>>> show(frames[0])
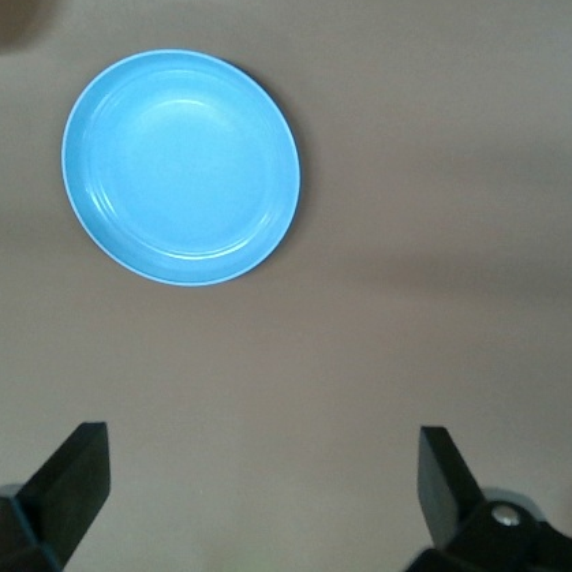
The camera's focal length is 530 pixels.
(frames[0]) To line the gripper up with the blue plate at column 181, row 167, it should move 9 cm left and 9 cm up.
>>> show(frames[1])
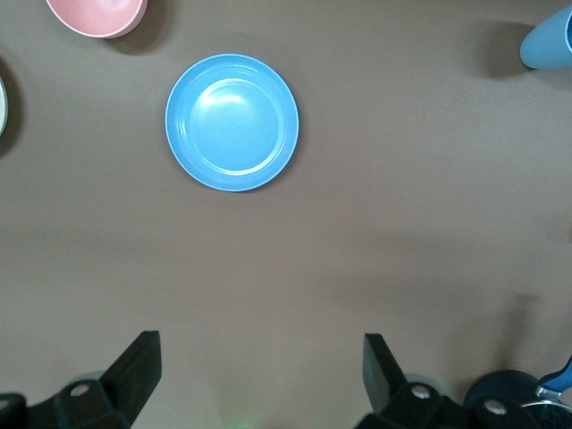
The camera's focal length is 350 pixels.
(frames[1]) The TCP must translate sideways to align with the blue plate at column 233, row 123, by 7 cm left.
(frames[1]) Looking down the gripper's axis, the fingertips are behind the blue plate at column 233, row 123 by 39 cm.
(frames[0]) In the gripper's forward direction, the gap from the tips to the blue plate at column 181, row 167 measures 31 cm.
